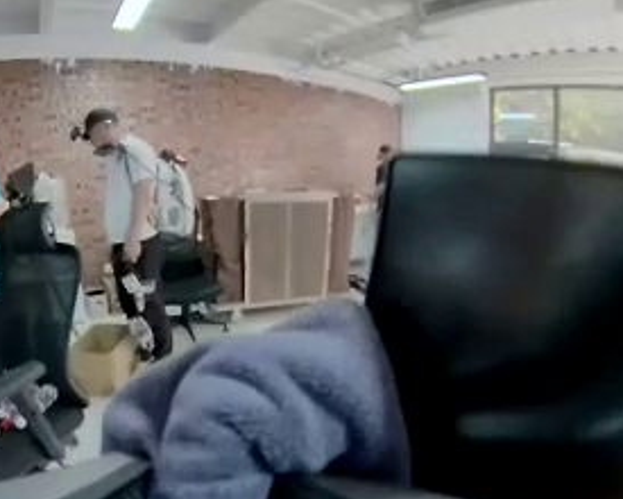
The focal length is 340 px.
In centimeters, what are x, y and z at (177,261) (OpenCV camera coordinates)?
(-102.3, 8.3, 249.1)

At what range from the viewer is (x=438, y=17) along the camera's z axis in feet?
8.60

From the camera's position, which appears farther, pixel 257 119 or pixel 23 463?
pixel 257 119

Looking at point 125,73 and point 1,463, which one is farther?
point 125,73

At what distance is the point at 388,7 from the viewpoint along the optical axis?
3.10 meters

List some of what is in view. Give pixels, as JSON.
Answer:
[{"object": "cloth", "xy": [248, 404]}]

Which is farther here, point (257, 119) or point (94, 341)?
point (257, 119)

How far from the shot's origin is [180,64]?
313.2 cm

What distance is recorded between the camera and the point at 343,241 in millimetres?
2958

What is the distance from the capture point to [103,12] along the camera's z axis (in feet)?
8.02

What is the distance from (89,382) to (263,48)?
387.7cm

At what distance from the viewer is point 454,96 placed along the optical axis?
16.013 ft

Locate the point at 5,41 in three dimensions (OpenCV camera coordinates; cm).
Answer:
(-246.3, -195.9, 197.8)

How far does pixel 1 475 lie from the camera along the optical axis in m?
0.54

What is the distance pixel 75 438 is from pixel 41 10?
10.277ft

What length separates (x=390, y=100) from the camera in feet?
17.25

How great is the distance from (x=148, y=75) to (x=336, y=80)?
2.49 meters

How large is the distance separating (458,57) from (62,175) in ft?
16.26
